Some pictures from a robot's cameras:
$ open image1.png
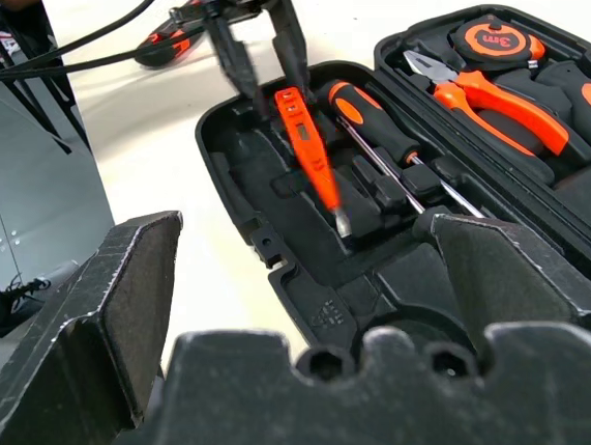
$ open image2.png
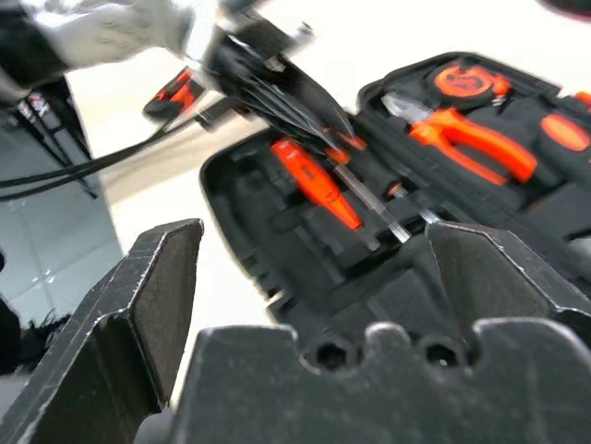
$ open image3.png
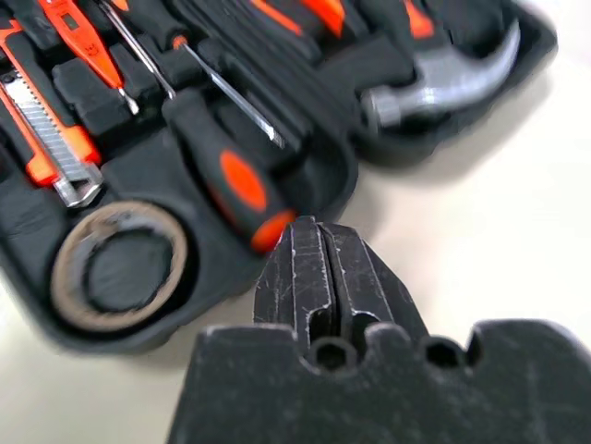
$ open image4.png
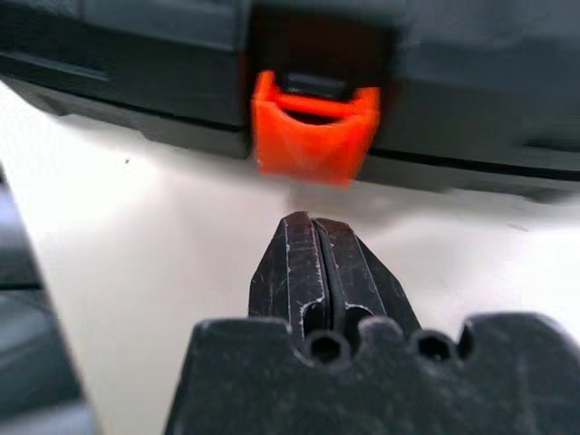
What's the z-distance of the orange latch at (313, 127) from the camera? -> 3.2 inches.
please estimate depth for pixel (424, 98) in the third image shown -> 7.2 inches.
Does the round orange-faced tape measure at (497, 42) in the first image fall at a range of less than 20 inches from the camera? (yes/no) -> Yes.
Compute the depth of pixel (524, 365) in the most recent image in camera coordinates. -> 1.7 inches.
